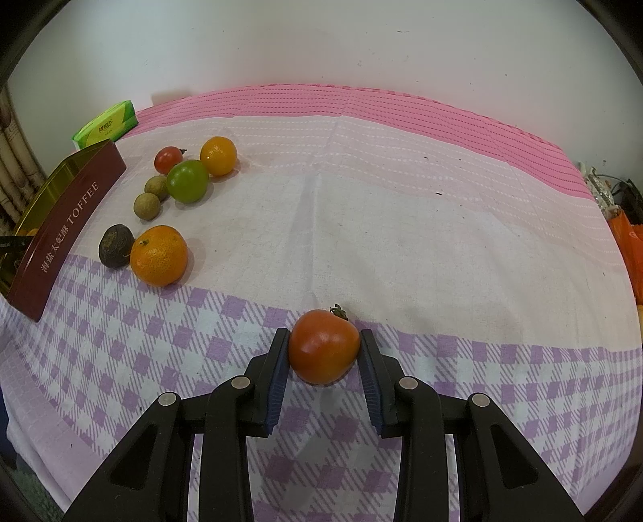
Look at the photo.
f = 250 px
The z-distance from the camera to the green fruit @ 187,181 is 164 mm.
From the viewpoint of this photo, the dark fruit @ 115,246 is 139 mm away.
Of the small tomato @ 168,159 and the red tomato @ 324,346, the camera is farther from the small tomato.
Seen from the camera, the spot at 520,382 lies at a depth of 108 mm.
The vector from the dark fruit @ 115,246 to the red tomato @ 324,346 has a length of 169 mm.
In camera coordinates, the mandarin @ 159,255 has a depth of 124 mm.
